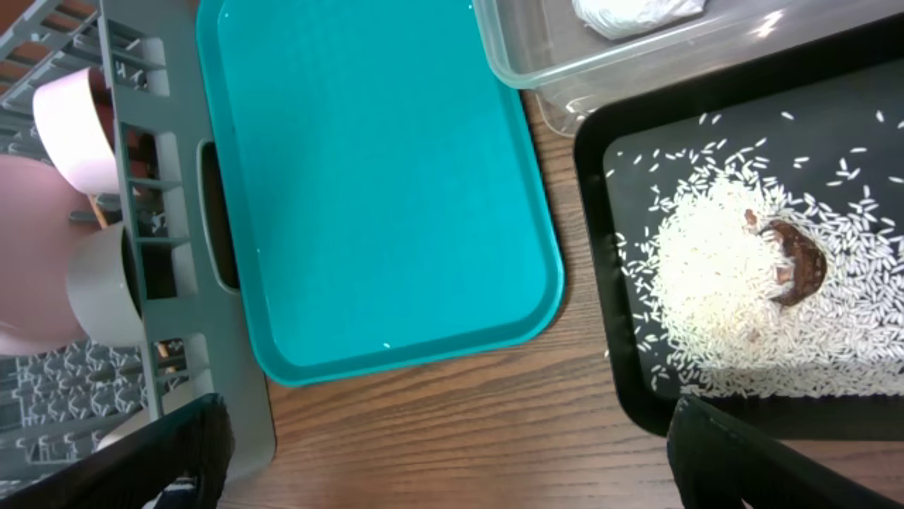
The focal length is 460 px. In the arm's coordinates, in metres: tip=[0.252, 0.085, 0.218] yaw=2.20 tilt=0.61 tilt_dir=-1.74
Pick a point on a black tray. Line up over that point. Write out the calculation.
Black tray: at (849, 417)
Going straight down, the gripper lands at: (601, 307)
Error right in the image ≈ 0.122 m
Error up in the image ≈ -0.049 m
Image right, in the arm's axes = (cos(yaw), sin(yaw)) = (cos(2.20), sin(2.20)) = (-0.589, 0.808)
Image up, in the arm's axes = (-sin(yaw), cos(yaw)) = (-0.808, -0.589)
Move = error right * image right + error up * image up = 0.122 * (-0.589, 0.808) + (-0.049) * (-0.808, -0.589) = (-0.032, 0.127) m
New position = tip + move = (0.252, 0.085) + (-0.032, 0.127) = (0.220, 0.212) m
Distance to move = sqrt((-0.032)^2 + 0.127^2) = 0.131 m
Lined up before the move (within 0.02 m)? 0.131 >= 0.02, so no
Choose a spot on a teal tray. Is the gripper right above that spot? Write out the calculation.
Teal tray: at (400, 260)
Going straight down, the gripper lands at: (601, 307)
Error right in the image ≈ -0.158 m
Error up in the image ≈ 0.026 m
Image right, in the arm's axes = (cos(yaw), sin(yaw)) = (cos(2.20), sin(2.20)) = (-0.589, 0.808)
Image up, in the arm's axes = (-sin(yaw), cos(yaw)) = (-0.808, -0.589)
Move = error right * image right + error up * image up = -0.158 * (-0.589, 0.808) + 0.026 * (-0.808, -0.589) = (0.072, -0.143) m
New position = tip + move = (0.252, 0.085) + (0.072, -0.143) = (0.324, -0.058) m
Distance to move = sqrt(0.072^2 + (-0.143)^2) = 0.160 m
Lined up (within 0.02 m)? 0.160 >= 0.02, so no
